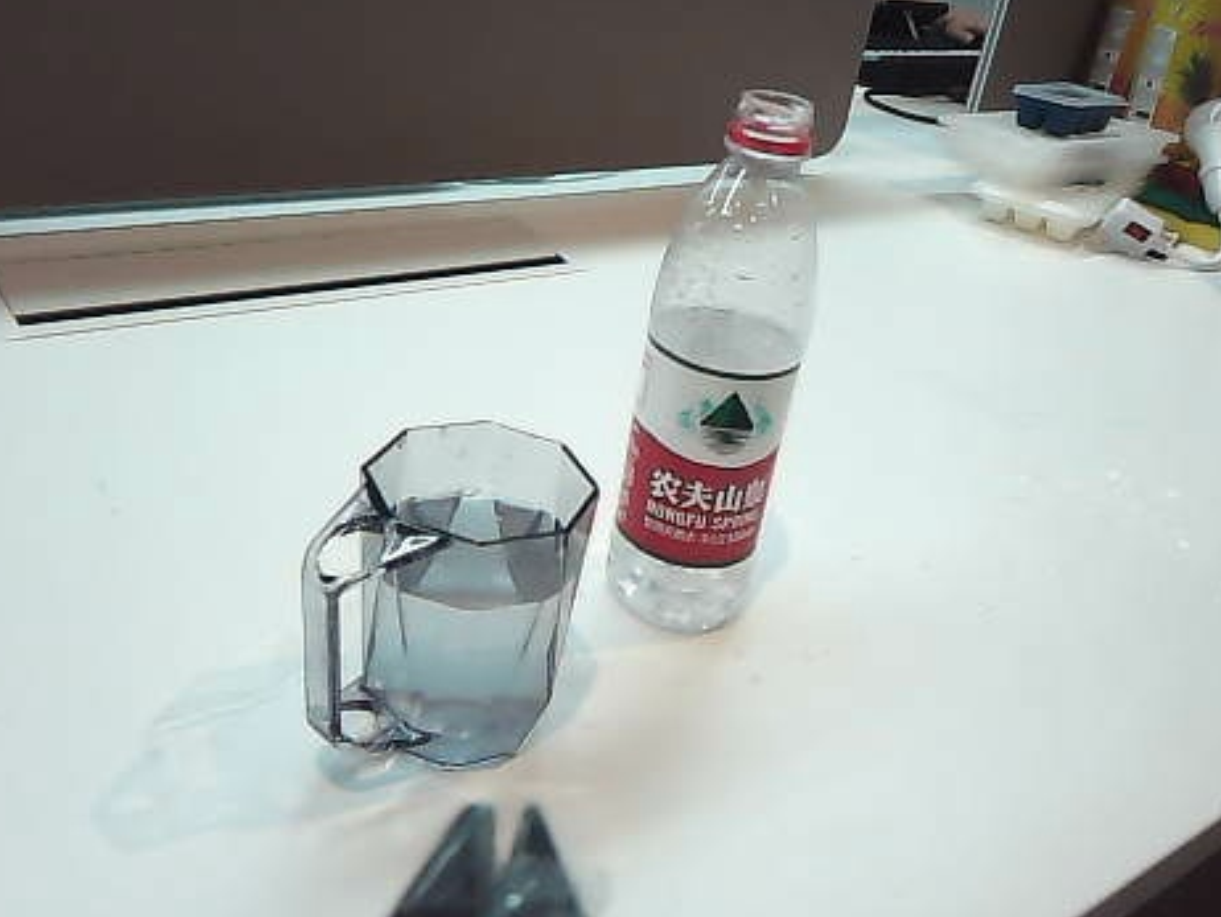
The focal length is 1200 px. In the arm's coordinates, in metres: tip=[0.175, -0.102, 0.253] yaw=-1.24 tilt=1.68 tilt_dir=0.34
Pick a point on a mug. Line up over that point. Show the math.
Mug: pixel (445, 593)
Going straight down, the gripper lands: below the image
Offset right in the image ≈ -0.035 m
Offset up in the image ≈ 0.262 m
Image right, in the arm's axes = (cos(yaw), sin(yaw)) = (cos(-1.24), sin(-1.24)) = (0.325, -0.946)
Image up, in the arm's axes = (-sin(yaw), cos(yaw)) = (0.946, 0.325)
Move = offset right × image right + offset up × image up = -0.035 × (0.325, -0.946) + 0.262 × (0.946, 0.325) = (0.236, 0.118) m
New position = tip + move = (0.175, -0.102) + (0.236, 0.118) = (0.411, 0.016) m
Length of the move = √(0.236² + 0.118²) = 0.264 m
Lined up already (within 0.02 m)? 0.264 ≥ 0.02, so no
